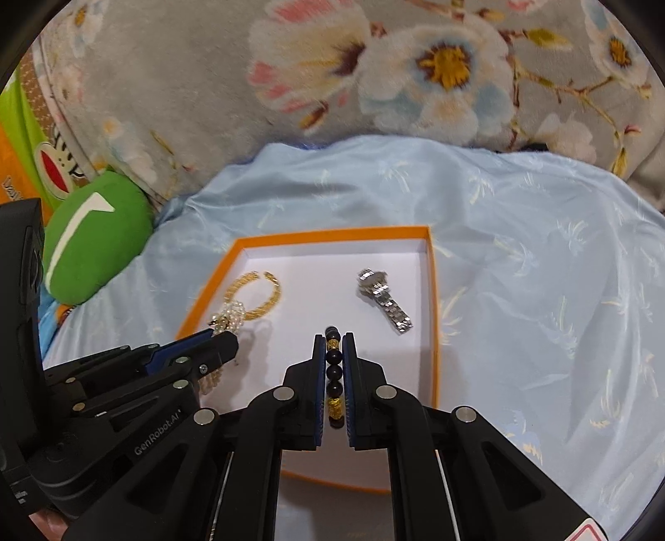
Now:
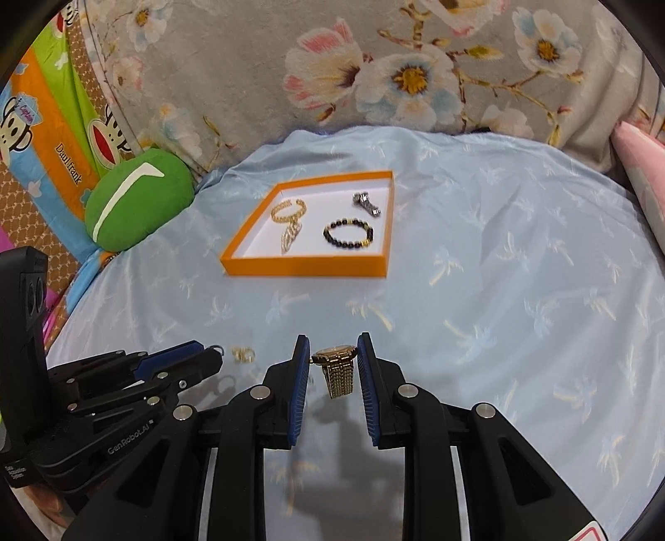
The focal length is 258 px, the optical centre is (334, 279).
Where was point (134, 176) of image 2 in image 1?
[82, 211]
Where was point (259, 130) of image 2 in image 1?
[222, 145]
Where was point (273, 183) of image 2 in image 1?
[236, 231]
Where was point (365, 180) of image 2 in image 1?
[380, 241]
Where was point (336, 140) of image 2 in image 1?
[330, 161]
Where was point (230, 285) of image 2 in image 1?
hidden
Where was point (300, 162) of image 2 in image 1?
[275, 196]
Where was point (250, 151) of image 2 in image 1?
[213, 174]
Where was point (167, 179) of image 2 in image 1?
[119, 215]
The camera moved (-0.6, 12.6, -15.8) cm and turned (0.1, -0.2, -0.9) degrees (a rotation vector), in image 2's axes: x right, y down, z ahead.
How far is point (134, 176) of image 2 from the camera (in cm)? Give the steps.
In image 1: (82, 211)
Lens distortion: too large to triangulate
Depth ≈ 50.6 cm
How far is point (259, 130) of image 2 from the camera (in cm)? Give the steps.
In image 1: (222, 145)
Lens distortion: too large to triangulate
Depth ≈ 52.5 cm
